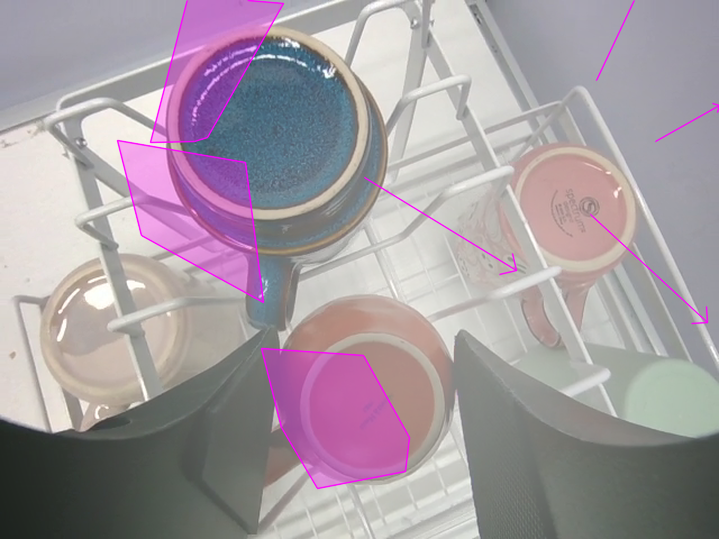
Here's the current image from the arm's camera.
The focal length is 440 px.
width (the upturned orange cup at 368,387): 47 mm
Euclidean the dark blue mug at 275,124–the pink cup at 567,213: 207 mm
